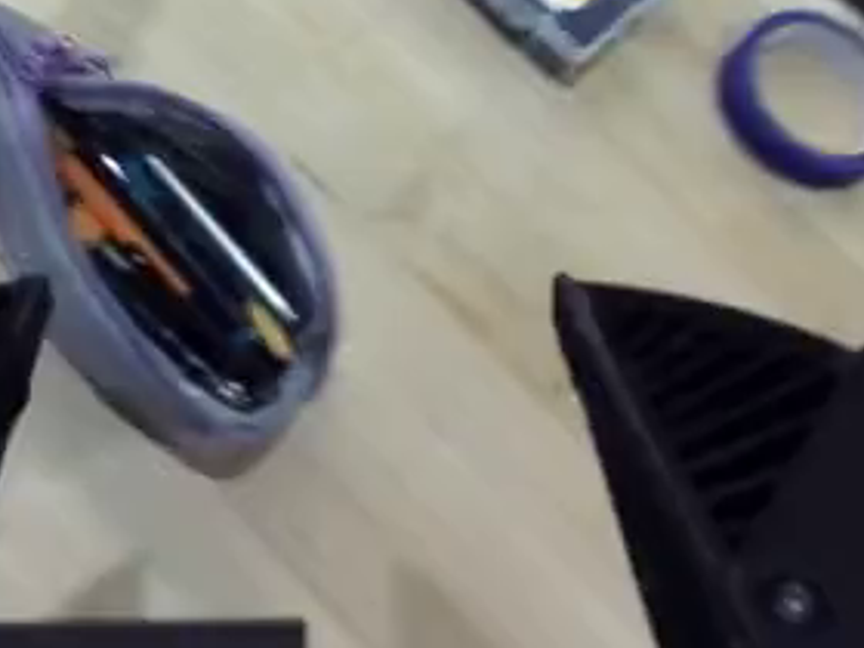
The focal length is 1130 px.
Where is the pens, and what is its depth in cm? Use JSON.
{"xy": [165, 242], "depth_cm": 47.5}
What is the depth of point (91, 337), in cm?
42.9
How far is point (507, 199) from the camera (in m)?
0.555
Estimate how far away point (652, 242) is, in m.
0.560
